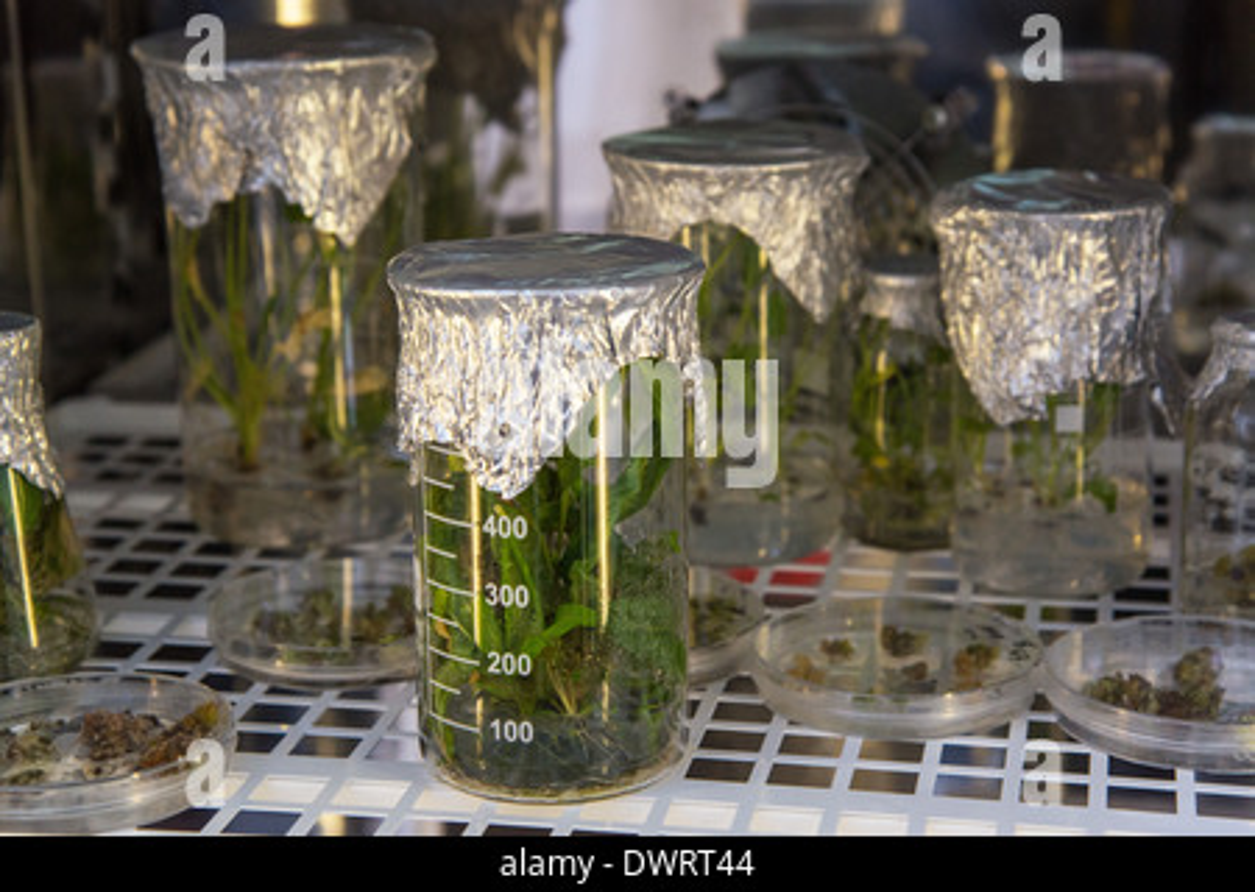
[request] Would you mind estimating how wide the glass beaker located at column 548, row 508 is?
[reply] about 7.5cm
[request] Please estimate the real-world length of the clear plastic dish located at column 896, row 667, taking its longest visible dimension.
[reply] about 8.8cm
[request] Which would be longer on a tape measure, the glass beaker located at column 548, row 508 or the crumpled foil lid located at column 531, row 338?
[reply] the glass beaker
[request] Estimate how far from the lens the crumpled foil lid located at column 531, row 338 is.
[reply] about 85.7cm
[request] I'd like the distance from the camera to the clear plastic dish located at column 896, row 667.
[reply] about 98.5cm
